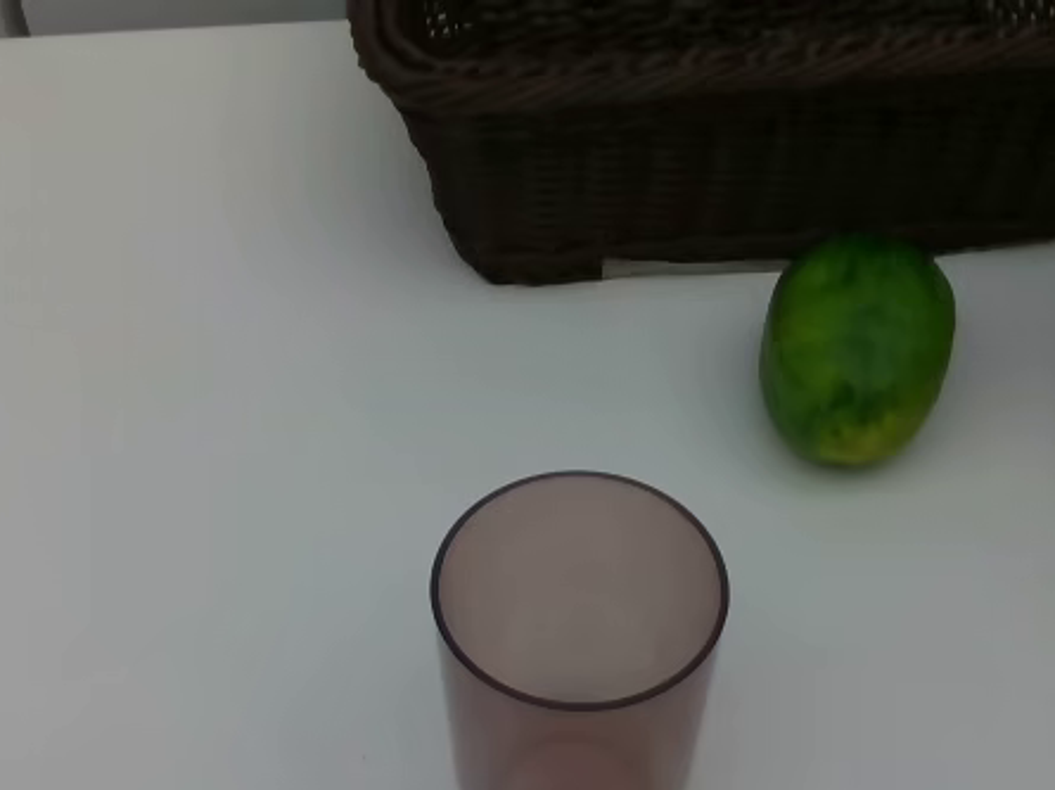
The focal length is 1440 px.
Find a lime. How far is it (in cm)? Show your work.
Pixel: (854, 349)
Opposite edges: (839, 468), (872, 238)
Span in pixels = √((872 - 839)² + (468 - 238)²) = 232 px
Physical span ≈ 7.5 cm
Distance from the camera = focal length × physical span / span in pixels = 1440 × 7.5 / 232 = 46.6 cm
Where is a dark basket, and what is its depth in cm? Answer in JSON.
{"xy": [778, 143], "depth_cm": 49.9}
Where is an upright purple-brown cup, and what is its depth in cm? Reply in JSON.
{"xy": [582, 667], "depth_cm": 38.9}
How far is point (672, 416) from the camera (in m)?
0.506
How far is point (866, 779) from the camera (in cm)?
42.1
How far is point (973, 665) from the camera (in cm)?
44.4
